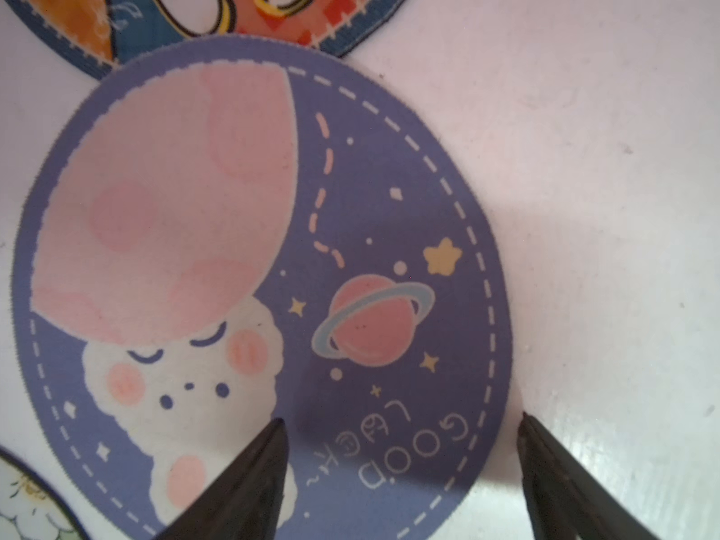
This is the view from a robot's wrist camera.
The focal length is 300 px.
(1) How much space is there between your fingertips and the purple coaster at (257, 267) in centimeters? Digits only.
Solution: 7
